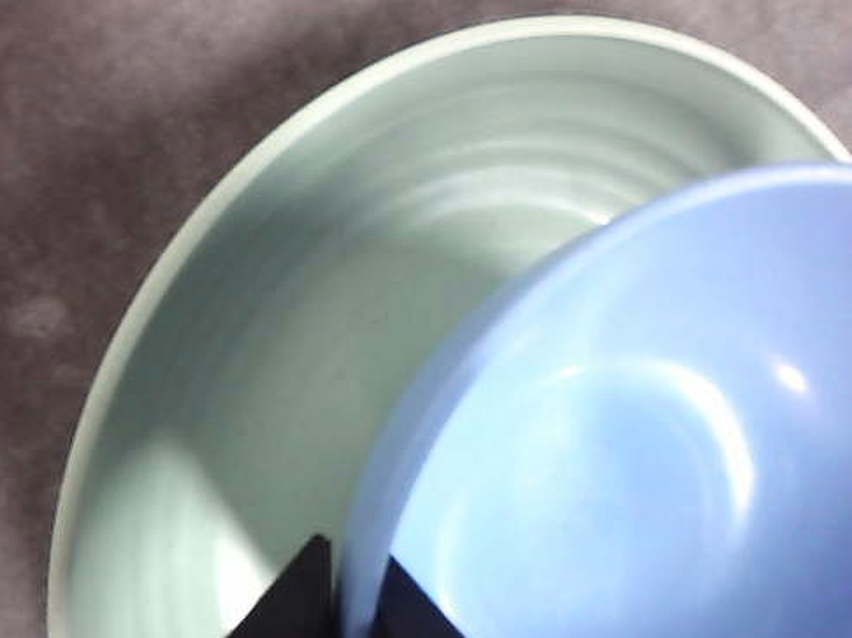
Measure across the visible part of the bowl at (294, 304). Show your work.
Actual size ≈ 15.2 cm
Edge pixels: (52, 545), (692, 40)
Size in pixels = √((692 − 52)² + (545 − 40)²) = 815 px
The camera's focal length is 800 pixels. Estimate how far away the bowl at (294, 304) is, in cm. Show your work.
Distance from the camera = focal length × actual size / size in pixels = 800 × 15.2 / 815 = 14.9 cm
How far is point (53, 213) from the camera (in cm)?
14.1
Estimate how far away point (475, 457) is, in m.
0.156
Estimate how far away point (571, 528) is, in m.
0.165
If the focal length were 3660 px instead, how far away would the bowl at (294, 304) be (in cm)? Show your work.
Distance from the camera = focal length × actual size / size in pixels = 3660 × 15.2 / 815 = 68.3 cm
